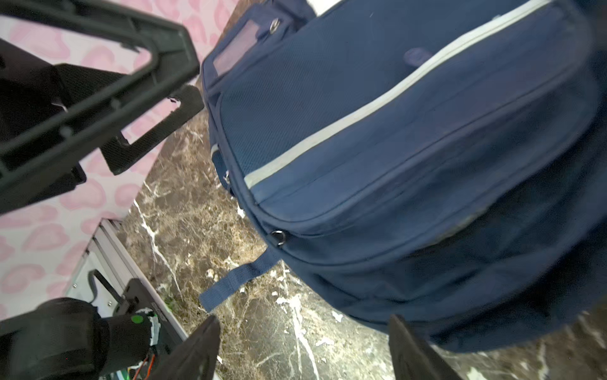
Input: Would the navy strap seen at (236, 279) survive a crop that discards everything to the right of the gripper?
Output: Yes.
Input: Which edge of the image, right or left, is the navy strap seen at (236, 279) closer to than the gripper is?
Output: Left.
